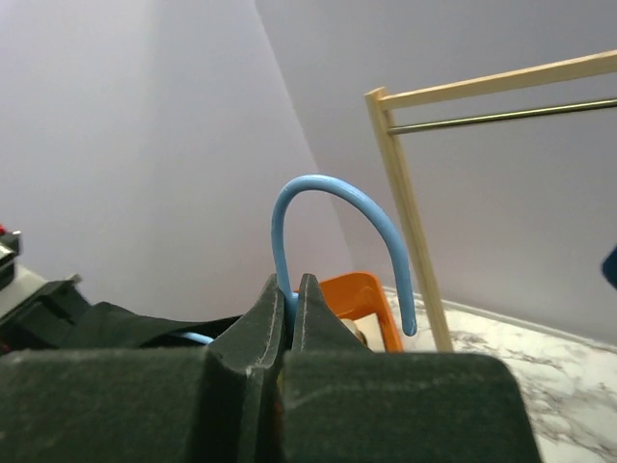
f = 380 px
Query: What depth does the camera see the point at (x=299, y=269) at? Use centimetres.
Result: Approximately 105.7 cm.
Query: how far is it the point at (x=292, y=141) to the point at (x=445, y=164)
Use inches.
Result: roughly 16.0 in
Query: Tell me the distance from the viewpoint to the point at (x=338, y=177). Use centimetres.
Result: Roughly 102.8 cm from the viewpoint.
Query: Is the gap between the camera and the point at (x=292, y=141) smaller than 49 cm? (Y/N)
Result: N
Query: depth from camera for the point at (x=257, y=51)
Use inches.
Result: Approximately 36.0 in.
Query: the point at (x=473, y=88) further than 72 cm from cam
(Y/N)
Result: N
